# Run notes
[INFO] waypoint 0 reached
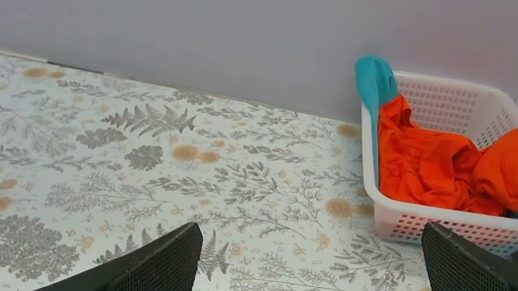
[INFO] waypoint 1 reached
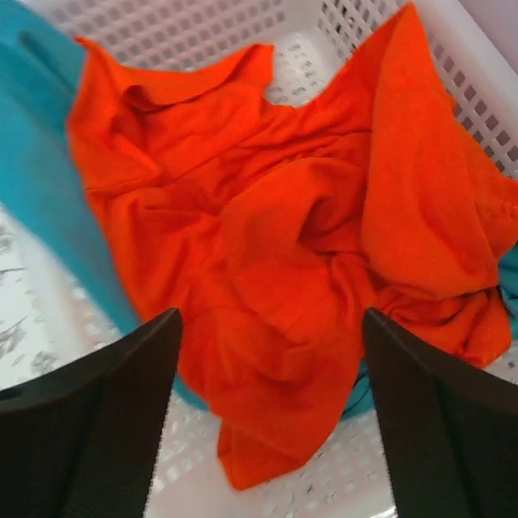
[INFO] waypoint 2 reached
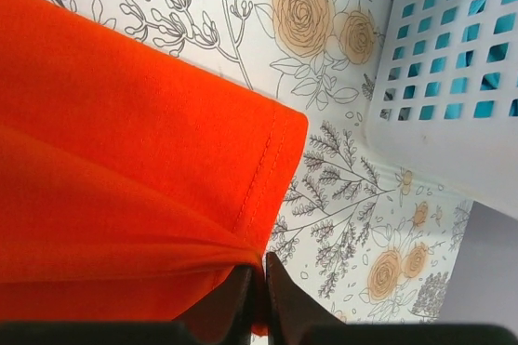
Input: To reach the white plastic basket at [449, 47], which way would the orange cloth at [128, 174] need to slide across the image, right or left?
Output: right
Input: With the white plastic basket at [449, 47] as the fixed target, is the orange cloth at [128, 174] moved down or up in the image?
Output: up
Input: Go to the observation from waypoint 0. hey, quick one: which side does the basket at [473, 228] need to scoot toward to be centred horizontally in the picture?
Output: left
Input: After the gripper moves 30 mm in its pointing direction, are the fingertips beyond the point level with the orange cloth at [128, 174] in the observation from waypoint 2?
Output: Yes
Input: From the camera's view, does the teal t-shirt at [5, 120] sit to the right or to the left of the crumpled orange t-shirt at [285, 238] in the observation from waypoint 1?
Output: left
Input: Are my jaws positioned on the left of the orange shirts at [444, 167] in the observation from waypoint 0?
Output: Yes
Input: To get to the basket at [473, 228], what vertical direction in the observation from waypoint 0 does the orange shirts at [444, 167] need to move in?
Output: down
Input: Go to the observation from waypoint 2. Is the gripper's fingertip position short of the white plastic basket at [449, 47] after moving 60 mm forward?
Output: Yes
